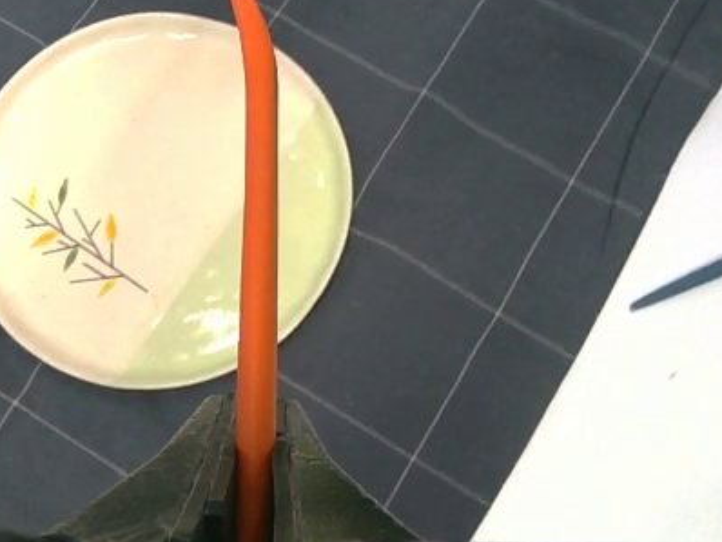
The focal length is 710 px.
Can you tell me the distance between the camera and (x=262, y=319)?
0.378 feet

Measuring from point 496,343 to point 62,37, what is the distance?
0.981ft

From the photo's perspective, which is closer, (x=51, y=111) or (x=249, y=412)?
(x=249, y=412)

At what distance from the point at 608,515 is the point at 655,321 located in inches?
4.12

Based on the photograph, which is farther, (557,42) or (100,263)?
(557,42)

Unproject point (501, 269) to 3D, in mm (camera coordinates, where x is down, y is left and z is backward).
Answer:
(0, -74, -389)

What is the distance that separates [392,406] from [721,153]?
0.23 metres

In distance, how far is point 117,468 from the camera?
0.35m

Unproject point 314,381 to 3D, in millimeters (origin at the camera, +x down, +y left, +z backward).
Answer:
(58, 24, -366)

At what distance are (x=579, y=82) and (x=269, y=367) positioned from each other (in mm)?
355

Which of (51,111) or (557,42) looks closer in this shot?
(51,111)

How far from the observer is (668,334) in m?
0.39

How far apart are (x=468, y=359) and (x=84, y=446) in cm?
20.5

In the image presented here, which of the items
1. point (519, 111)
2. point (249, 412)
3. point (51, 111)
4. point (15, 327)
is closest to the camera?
point (249, 412)

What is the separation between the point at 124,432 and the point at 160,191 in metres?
0.13

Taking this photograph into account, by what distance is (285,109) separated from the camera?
1.302ft

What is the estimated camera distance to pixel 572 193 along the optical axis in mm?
404

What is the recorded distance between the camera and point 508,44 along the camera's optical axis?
42.4 cm

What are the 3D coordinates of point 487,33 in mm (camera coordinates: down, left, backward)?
(-134, -70, -424)

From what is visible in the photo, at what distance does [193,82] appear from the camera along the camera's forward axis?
15.59 inches

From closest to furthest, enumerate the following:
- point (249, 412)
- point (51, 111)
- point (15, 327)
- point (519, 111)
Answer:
point (249, 412) < point (15, 327) < point (51, 111) < point (519, 111)

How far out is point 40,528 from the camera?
13.17 inches

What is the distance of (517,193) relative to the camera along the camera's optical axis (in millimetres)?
402
